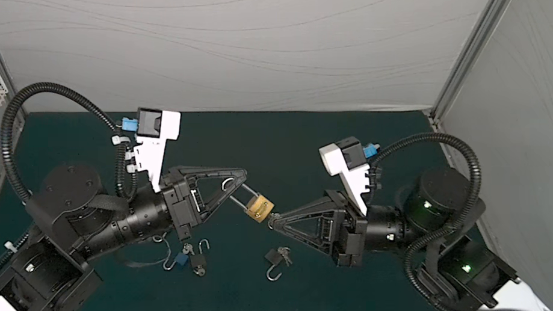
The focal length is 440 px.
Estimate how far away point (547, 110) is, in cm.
88.1
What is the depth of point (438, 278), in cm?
50.9
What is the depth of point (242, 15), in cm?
103.2
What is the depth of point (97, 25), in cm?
106.7
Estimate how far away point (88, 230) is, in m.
0.44
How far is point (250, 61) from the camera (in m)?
1.15
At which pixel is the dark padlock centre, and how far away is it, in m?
(199, 267), 0.942 m
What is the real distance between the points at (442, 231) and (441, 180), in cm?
5.9
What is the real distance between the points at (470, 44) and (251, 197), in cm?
86.8
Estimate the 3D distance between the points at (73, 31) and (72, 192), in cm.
75.4
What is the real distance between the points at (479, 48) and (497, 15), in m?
0.09
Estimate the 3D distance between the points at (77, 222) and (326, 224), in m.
0.30
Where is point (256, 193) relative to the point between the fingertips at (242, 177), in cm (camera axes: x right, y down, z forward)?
1.8, 2.1, 1.1
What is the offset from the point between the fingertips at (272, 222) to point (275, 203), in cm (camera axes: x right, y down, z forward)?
0.1, -2.6, -1.5
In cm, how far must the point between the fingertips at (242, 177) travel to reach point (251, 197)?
3.2
